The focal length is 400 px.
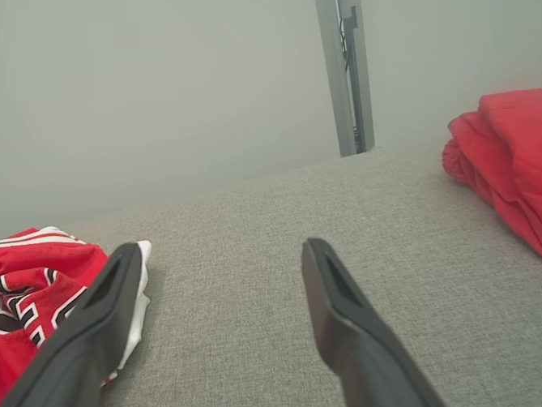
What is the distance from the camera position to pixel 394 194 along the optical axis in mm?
385

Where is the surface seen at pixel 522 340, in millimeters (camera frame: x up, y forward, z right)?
(-73, 226, 132)

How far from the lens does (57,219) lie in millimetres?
826

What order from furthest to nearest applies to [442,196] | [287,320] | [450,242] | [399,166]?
[399,166], [442,196], [450,242], [287,320]

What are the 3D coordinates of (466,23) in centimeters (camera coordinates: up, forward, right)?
(30.2, 72.3, 32.4)

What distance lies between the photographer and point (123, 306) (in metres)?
0.082

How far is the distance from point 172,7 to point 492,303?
25.59 inches

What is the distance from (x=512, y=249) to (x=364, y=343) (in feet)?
0.832

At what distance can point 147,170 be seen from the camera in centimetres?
79.6

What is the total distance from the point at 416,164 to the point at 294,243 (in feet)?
0.579

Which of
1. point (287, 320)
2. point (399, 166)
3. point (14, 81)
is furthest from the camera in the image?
point (14, 81)

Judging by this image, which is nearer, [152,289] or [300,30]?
[152,289]

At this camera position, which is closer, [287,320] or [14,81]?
[287,320]

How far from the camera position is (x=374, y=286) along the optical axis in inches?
10.96

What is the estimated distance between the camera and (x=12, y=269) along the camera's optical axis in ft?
0.743

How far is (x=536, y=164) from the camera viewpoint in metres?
0.282

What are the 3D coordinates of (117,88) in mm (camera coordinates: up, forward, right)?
(214, 722, -285)

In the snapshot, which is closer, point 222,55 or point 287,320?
point 287,320

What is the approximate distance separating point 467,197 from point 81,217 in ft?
2.455

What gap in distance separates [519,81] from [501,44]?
7.7 centimetres

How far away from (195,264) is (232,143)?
0.476 m

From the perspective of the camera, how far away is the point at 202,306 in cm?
29.0

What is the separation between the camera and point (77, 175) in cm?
79.1
